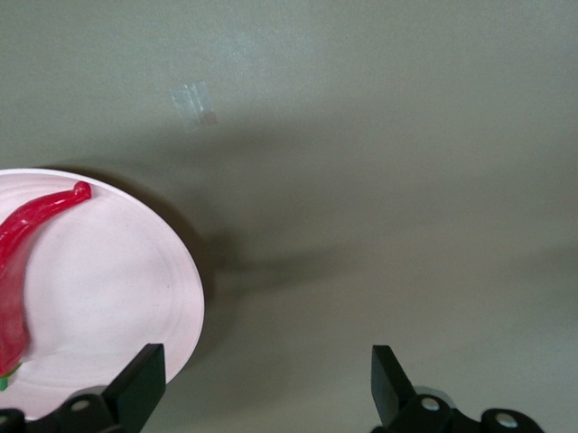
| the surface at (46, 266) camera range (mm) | 253 |
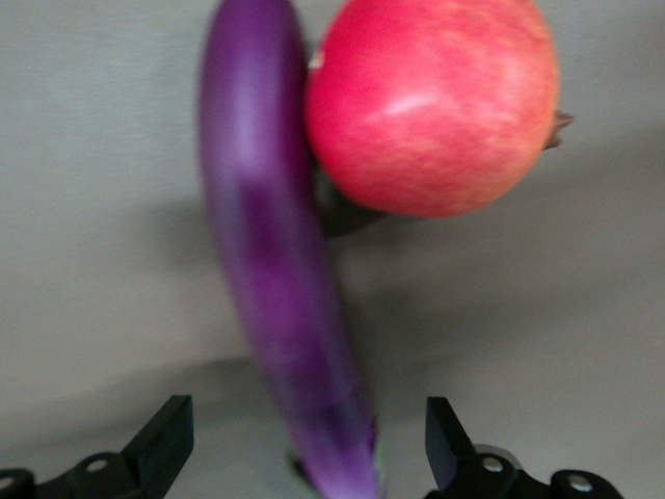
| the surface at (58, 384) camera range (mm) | 169 |
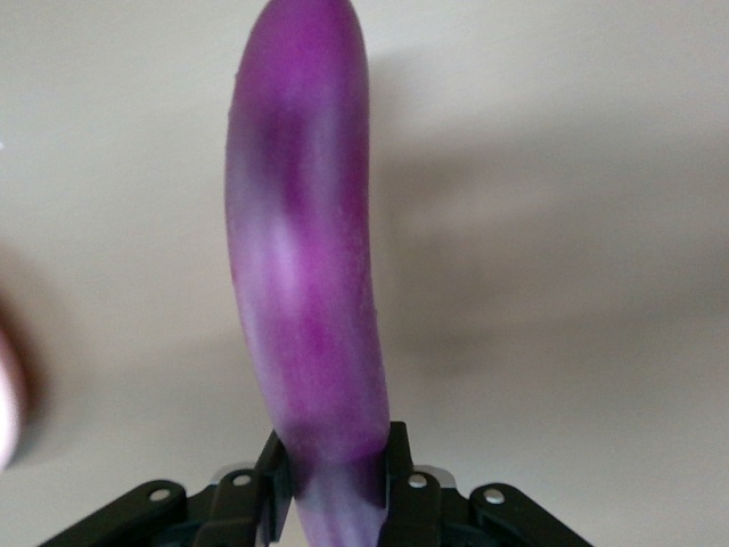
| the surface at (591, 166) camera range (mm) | 211 |
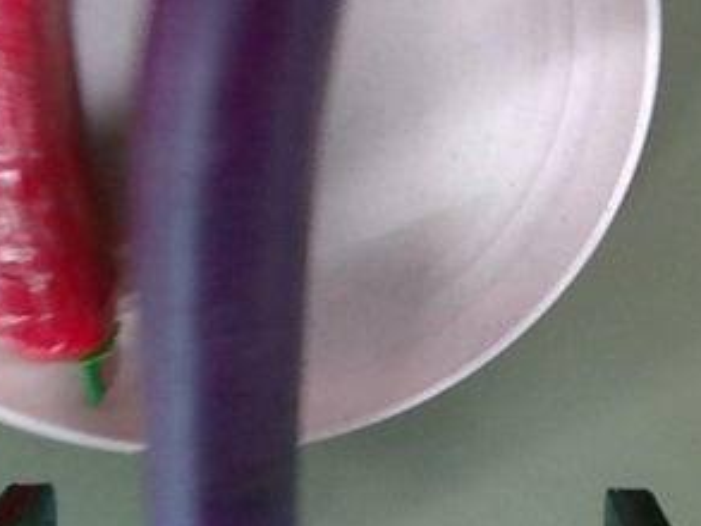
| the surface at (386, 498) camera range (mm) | 311 |
